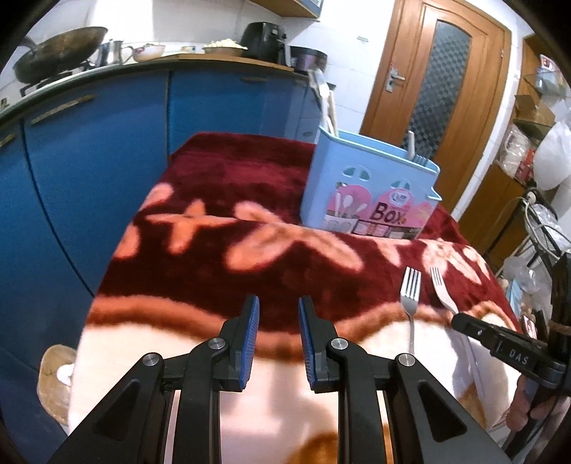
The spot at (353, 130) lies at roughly 1336 millimetres from the camera.
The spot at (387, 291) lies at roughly 200 millimetres from the camera.
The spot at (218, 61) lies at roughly 452 millimetres from the camera.
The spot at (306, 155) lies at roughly 432 millimetres from the camera.
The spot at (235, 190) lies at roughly 289 millimetres from the camera.
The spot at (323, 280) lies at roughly 198 millimetres from the camera.
